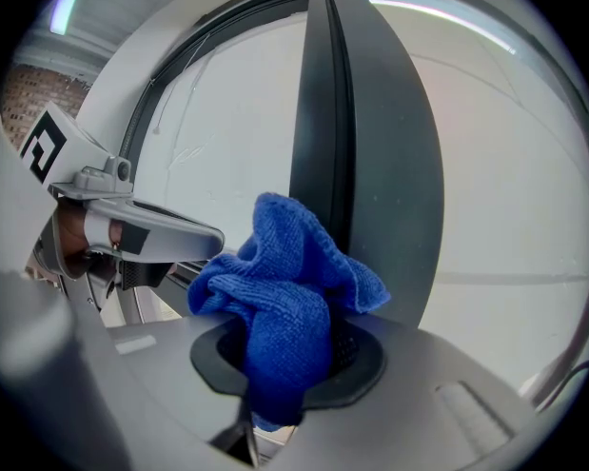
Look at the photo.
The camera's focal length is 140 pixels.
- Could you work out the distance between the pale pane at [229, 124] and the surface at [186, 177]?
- 158 millimetres
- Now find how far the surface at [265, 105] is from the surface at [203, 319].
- 313 millimetres
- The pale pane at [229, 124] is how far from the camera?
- 228 millimetres
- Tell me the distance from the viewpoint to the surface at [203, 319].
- 66 millimetres
